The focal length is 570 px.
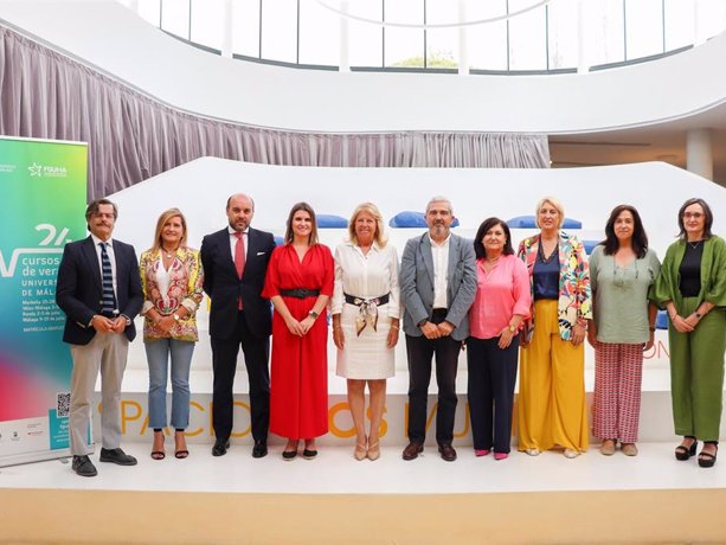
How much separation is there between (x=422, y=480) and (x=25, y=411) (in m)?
2.25

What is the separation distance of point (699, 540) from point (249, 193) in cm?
674

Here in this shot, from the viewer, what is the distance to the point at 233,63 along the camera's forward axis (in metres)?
9.50

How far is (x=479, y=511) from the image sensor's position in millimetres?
2794

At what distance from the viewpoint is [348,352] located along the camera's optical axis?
3.22m

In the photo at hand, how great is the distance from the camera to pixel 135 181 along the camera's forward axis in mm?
8095

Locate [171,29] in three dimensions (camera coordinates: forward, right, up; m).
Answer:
(9.49, -3.21, 4.07)

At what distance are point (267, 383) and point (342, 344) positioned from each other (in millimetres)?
514

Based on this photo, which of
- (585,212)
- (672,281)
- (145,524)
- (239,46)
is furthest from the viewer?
(239,46)

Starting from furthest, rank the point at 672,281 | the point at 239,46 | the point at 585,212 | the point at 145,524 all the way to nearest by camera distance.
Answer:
the point at 239,46
the point at 585,212
the point at 672,281
the point at 145,524

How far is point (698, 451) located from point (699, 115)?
25.5ft

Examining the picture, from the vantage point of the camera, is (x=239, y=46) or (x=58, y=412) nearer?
(x=58, y=412)

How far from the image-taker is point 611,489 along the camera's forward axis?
283 cm

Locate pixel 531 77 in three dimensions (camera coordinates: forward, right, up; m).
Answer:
(10.21, 2.98, 3.46)

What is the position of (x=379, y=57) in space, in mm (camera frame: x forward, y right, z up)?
(11229, 323, 4217)

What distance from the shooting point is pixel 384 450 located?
345 cm

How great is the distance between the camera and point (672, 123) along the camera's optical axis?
9868mm

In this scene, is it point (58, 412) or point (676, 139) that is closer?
point (58, 412)

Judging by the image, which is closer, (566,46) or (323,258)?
(323,258)

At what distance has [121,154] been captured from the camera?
7.82m

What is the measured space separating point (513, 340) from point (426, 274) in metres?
0.62

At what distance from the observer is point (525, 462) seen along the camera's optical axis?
3218 millimetres

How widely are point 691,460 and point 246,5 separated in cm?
1005
